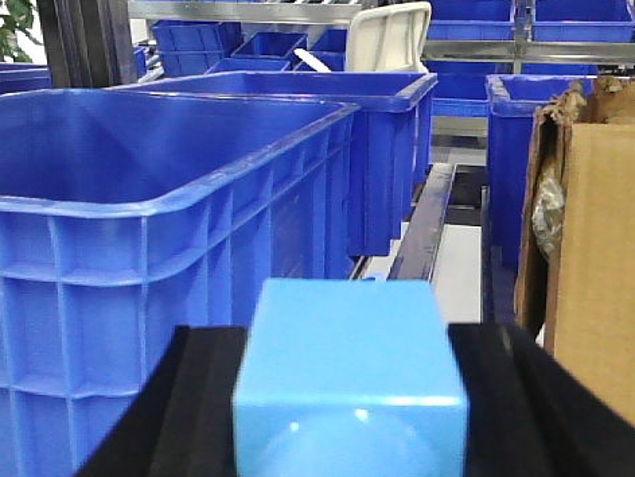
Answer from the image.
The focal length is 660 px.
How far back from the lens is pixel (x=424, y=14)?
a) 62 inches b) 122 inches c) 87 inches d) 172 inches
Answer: c)
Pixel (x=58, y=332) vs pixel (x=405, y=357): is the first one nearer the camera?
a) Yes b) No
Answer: b)
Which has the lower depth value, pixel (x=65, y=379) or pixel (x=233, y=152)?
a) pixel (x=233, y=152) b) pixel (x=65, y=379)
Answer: b)
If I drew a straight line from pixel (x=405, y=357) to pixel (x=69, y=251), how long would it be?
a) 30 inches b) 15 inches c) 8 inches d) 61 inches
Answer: c)
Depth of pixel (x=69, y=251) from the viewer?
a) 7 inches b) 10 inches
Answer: b)
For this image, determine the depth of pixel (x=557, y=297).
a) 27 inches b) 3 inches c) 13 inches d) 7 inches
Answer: c)
